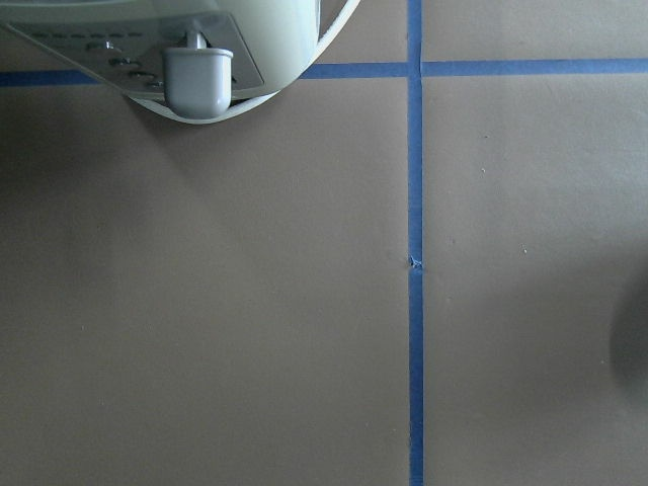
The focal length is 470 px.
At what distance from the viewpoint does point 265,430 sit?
0.343 metres

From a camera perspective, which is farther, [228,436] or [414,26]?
[228,436]

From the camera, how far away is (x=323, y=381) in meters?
0.340

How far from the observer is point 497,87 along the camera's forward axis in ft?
1.065

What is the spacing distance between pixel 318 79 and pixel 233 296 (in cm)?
16.3

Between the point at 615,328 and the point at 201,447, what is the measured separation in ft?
1.019

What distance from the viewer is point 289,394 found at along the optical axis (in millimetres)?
341

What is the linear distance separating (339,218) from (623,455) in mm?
271

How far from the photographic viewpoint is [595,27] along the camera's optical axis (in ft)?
1.055

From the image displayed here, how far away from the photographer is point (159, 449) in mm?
344

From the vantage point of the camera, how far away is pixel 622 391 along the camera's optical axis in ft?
1.116

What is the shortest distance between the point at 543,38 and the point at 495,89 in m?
0.047

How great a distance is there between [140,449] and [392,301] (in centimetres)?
21.3

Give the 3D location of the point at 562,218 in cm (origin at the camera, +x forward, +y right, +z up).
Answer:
(33.1, 16.7, 1.9)

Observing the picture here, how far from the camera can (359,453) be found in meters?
0.344

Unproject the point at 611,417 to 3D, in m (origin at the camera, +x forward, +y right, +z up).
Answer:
(0.342, 0.209, -0.125)

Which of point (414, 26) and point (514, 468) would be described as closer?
point (414, 26)

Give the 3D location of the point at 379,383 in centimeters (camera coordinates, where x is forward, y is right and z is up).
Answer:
(34.0, 3.9, -9.9)

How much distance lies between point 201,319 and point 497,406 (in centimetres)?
22.3

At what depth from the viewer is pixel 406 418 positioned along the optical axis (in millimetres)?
342
